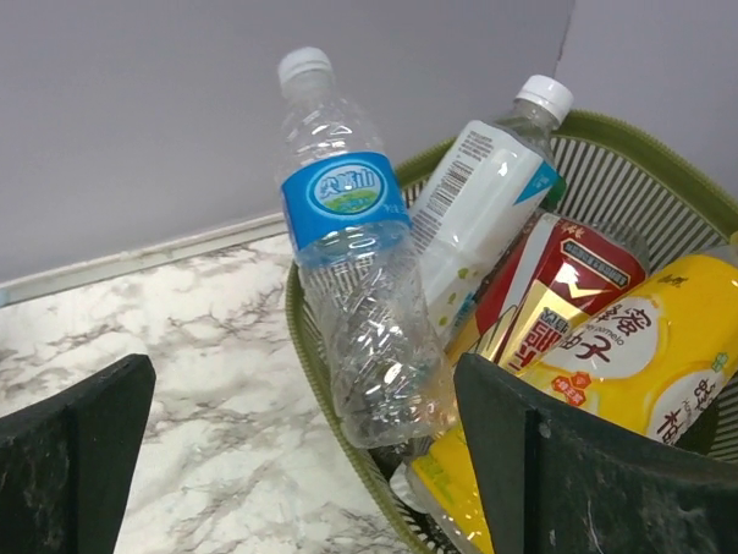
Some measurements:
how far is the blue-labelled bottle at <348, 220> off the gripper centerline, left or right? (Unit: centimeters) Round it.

right 2

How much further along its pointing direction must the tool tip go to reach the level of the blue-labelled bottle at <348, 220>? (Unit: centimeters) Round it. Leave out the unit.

11

